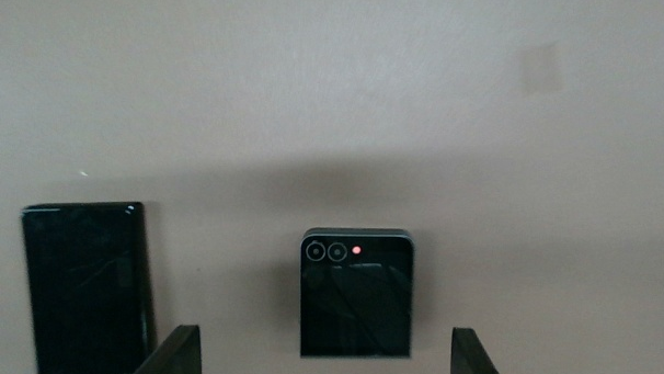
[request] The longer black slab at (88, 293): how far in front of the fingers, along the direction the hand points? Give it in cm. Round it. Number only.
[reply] 10
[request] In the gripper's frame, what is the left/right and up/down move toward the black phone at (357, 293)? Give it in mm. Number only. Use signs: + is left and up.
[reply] [-12, -21]
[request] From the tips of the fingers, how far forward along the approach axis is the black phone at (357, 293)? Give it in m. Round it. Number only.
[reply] 0.10
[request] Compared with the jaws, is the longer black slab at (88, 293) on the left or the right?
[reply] left
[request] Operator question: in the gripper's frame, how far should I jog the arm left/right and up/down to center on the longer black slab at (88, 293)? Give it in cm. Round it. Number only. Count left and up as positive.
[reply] [16, -2]
